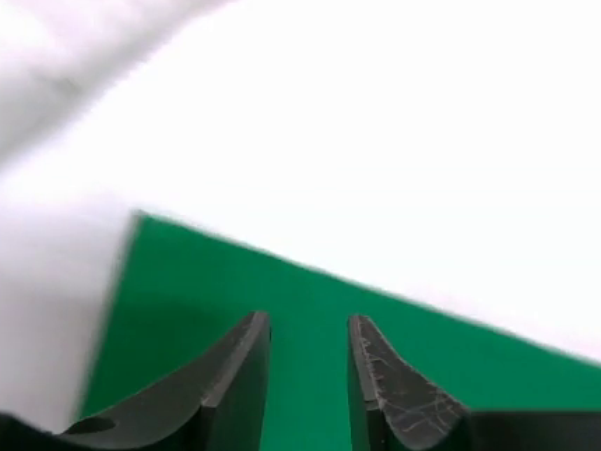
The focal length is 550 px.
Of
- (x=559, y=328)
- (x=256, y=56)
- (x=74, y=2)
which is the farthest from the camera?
(x=559, y=328)

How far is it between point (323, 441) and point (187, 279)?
3.53 inches

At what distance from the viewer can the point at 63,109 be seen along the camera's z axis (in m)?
0.185

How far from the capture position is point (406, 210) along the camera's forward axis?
0.226 meters

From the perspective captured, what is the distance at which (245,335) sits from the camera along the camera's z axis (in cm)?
13.0

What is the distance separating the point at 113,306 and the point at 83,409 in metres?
0.039

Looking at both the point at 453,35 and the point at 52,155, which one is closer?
the point at 52,155

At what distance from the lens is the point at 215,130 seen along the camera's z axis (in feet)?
0.658

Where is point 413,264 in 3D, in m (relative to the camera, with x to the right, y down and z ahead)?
(0.048, 0.017, 0.230)

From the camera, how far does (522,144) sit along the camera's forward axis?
0.787 ft

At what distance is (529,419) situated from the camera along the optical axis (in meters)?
0.033

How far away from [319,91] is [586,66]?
12.9 centimetres

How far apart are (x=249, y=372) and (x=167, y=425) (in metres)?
0.055

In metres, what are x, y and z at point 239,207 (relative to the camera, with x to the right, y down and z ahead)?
(-0.022, -0.006, 0.205)

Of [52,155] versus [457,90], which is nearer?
[52,155]

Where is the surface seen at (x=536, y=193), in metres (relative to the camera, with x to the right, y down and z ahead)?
(0.107, -0.015, 0.245)

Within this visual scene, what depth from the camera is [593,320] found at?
0.263m

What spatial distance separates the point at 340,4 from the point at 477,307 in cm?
13.9

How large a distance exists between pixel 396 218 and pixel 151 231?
0.096m

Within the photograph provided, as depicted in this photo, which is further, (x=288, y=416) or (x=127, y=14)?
(x=288, y=416)

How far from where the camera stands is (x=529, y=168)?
0.796ft

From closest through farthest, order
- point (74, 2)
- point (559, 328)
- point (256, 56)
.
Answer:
point (74, 2)
point (256, 56)
point (559, 328)

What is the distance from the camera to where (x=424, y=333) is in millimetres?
234
